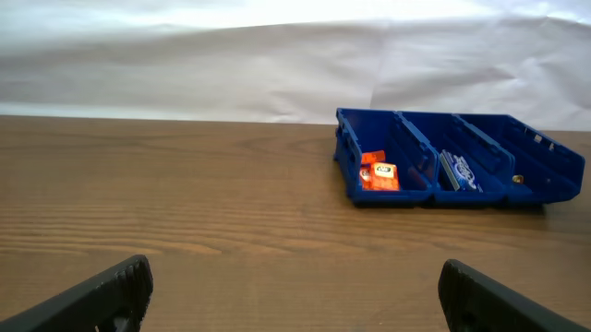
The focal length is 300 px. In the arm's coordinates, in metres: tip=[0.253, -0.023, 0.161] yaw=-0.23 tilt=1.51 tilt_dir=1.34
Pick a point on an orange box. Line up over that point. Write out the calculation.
Orange box: pixel (384, 171)
Going straight down, the gripper lands: below the picture
Error right in the picture ≈ 0.121 m
Error up in the picture ≈ 0.296 m
Picture right, in the arm's axes = (cos(yaw), sin(yaw)) = (cos(-0.23), sin(-0.23)) = (0.974, -0.228)
Picture up, in the arm's axes = (-sin(yaw), cos(yaw)) = (0.228, 0.974)
Move = error right × picture right + error up × picture up = 0.121 × (0.974, -0.228) + 0.296 × (0.228, 0.974) = (0.185, 0.261) m
Goal = tip + move = (0.253, -0.023) + (0.185, 0.261) = (0.438, 0.238) m
Length of the move = √(0.185² + 0.261²) = 0.320 m
Lined up to begin with (within 0.02 m)? 0.320 ≥ 0.02, so no
